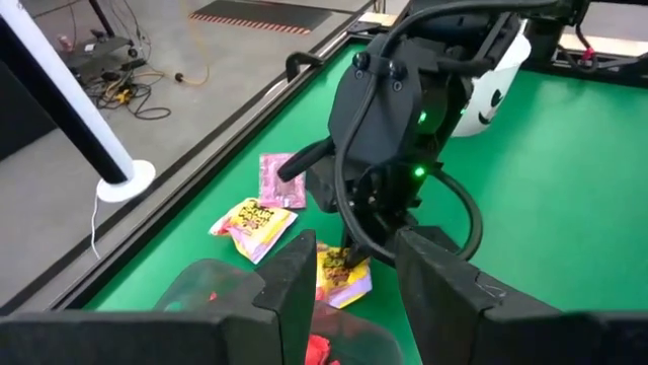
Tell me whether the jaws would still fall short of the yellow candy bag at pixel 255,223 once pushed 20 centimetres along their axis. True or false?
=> True.
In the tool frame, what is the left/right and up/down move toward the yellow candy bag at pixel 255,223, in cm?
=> left: 9.8; down: 12.4
